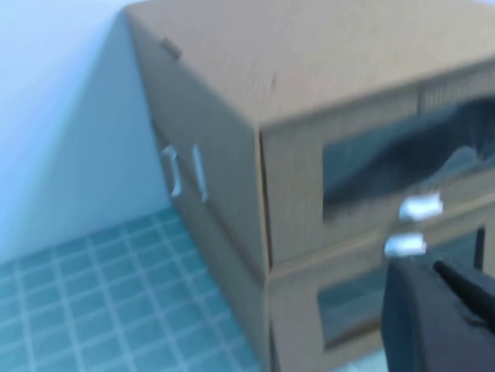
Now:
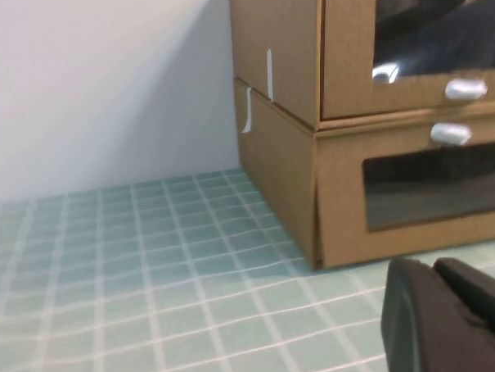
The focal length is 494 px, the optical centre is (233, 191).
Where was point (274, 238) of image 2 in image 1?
[224, 333]
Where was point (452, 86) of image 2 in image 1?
[405, 207]
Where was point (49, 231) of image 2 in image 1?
out of view
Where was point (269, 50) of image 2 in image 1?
[196, 146]
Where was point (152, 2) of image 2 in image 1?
[40, 52]
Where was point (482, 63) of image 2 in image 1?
[436, 175]
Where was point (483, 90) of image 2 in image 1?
[438, 206]
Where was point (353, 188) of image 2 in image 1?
[309, 317]
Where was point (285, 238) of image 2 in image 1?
[235, 331]
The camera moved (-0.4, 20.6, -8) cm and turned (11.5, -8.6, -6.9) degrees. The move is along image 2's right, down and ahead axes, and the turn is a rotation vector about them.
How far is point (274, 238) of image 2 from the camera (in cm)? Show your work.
Same point in image 1: (224, 333)
Lens distortion: small
With the camera's turn undone = (224, 333) rotated by (-11.5, 8.6, 6.9) degrees = (276, 452)
Shift in y = 452 - 238 = 214 px
Pixels from centre = 452 - 191 = 261 px
Depth = (focal length * move down - pixels from centre * move ahead) / shift = (494 * 20.6 - 261 * (-8)) / 214 = (10176.4 - (-2088)) / 214 = 12264.4 / 214 = 57.3 cm
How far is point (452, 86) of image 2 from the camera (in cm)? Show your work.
Same point in image 1: (405, 207)
Lens distortion: small
With the camera's turn undone = (405, 207) rotated by (-11.5, 8.6, 6.9) degrees = (491, 341)
Shift in y = 341 - 86 = 255 px
Pixels from centre = 341 - 191 = 150 px
Depth = (focal length * move down - pixels from centre * move ahead) / shift = (494 * 20.6 - 150 * (-8)) / 255 = (10176.4 - (-1200)) / 255 = 11376.4 / 255 = 44.6 cm
